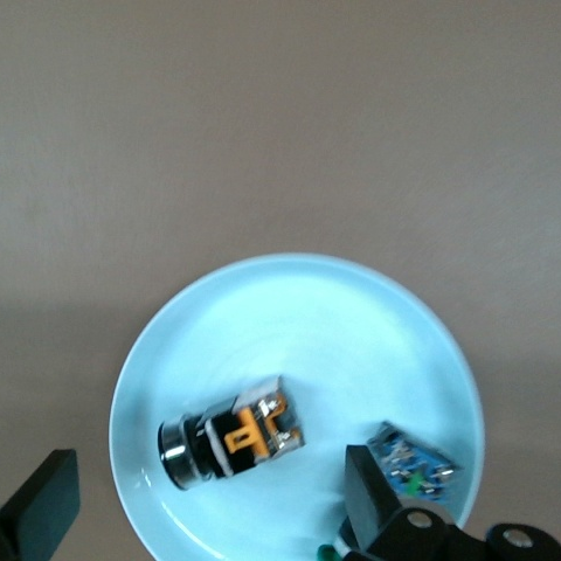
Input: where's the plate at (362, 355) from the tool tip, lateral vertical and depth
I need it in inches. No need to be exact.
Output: right by 3, then up by 1, then forward by 3
